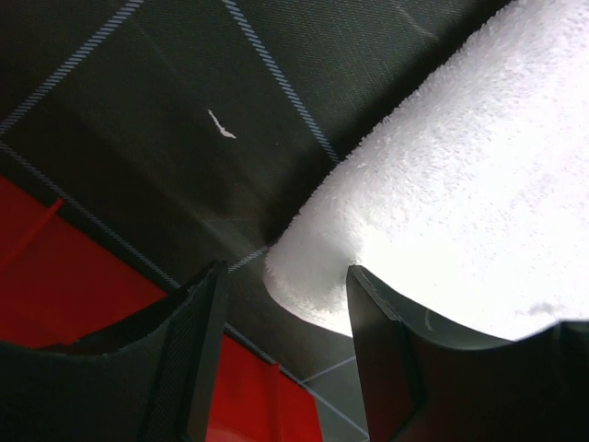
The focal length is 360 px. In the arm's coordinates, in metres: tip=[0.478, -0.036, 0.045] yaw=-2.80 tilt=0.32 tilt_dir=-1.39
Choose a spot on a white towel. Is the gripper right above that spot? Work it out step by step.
White towel: at (458, 202)
Where the gripper would land: (287, 267)
Offset right in the image ≈ 0.064 m
Offset up in the image ≈ 0.031 m
Image right, in the arm's axes = (cos(yaw), sin(yaw)) = (cos(-2.80), sin(-2.80)) = (-0.942, -0.335)
Image up, in the arm's axes = (-sin(yaw), cos(yaw)) = (0.335, -0.942)
Move = offset right × image right + offset up × image up = 0.064 × (-0.942, -0.335) + 0.031 × (0.335, -0.942) = (-0.050, -0.051) m
Target = tip + move = (0.478, -0.036) + (-0.050, -0.051) = (0.428, -0.087) m
Distance to move = √((-0.050)² + (-0.051)²) = 0.071 m
Lined up (within 0.02 m)? 0.071 ≥ 0.02, so no
